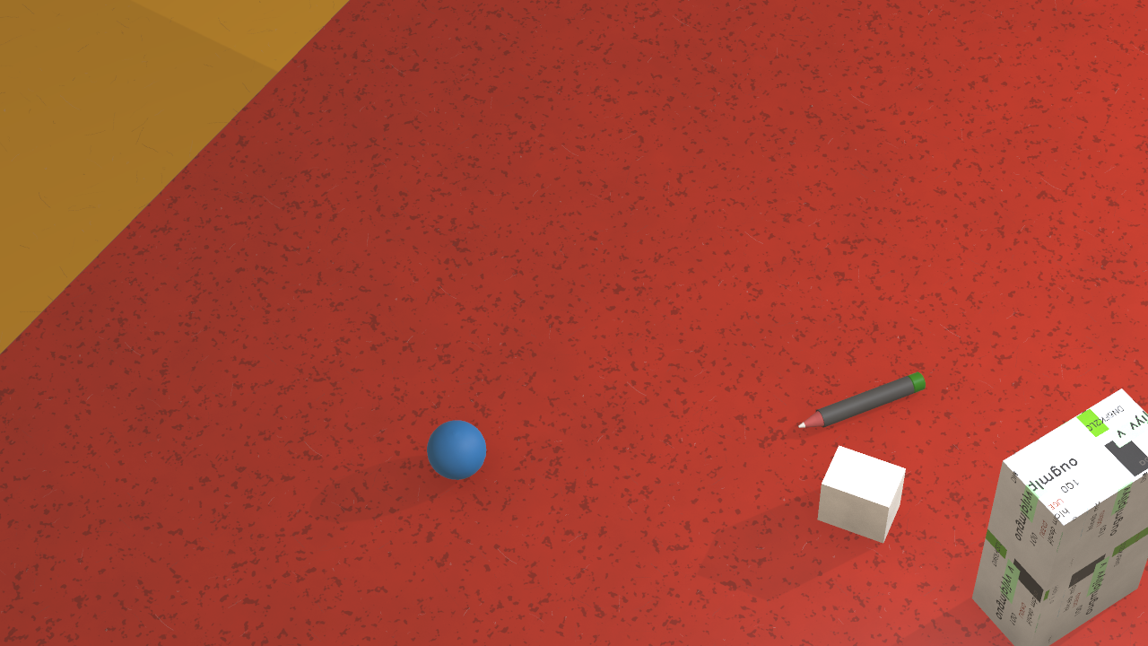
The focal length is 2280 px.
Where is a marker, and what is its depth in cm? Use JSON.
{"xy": [865, 401], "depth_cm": 166.8}
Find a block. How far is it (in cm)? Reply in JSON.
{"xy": [861, 493], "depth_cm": 157.9}
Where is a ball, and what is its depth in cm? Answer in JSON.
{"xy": [456, 449], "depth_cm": 161.9}
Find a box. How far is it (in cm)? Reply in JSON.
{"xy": [1068, 525], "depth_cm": 141.8}
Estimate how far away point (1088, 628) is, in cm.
156.4
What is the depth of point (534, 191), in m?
1.815
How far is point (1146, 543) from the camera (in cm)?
152.6
